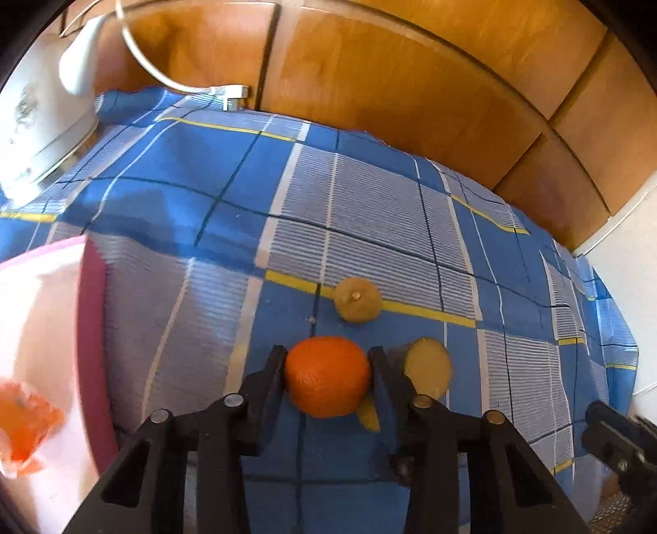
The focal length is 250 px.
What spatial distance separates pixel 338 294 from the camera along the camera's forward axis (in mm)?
137

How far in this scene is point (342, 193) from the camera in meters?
0.20

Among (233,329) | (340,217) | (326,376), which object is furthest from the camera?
(340,217)

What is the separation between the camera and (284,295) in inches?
5.56

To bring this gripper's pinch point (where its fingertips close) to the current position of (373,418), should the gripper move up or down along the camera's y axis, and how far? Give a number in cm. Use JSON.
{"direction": "down", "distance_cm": 3.0}

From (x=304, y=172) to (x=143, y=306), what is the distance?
0.16 meters

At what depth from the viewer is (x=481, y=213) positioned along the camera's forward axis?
0.26 meters

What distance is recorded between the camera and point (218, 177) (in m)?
0.17

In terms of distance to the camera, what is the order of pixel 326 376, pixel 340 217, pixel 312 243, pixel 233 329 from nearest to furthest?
pixel 326 376, pixel 233 329, pixel 312 243, pixel 340 217

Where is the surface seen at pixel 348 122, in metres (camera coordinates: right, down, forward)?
(0.028, -0.210, 0.273)

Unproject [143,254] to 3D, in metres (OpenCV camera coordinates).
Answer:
(-0.108, -0.019, 0.119)

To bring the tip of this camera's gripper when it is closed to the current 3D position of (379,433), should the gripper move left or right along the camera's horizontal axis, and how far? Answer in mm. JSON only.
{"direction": "right", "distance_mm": 29}

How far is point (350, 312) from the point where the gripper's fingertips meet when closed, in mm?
25

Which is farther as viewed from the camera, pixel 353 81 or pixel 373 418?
pixel 353 81

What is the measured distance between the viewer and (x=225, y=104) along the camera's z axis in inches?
8.75

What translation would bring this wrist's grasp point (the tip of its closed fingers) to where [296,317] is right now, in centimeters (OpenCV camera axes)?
(-1.6, -1.8, 0.7)

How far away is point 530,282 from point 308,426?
11.74 inches

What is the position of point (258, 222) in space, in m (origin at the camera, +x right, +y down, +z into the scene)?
(-0.045, -0.042, 0.158)

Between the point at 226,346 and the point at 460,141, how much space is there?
36.5 centimetres

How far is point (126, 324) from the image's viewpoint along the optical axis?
9.9cm

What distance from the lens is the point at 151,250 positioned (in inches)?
4.82

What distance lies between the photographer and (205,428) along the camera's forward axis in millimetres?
62

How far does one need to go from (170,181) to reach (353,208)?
0.14m

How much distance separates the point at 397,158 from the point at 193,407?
0.29 metres

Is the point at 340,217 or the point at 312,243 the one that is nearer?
the point at 312,243

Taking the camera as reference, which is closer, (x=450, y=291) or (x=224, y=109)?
(x=450, y=291)

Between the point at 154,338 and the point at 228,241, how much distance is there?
0.07 meters
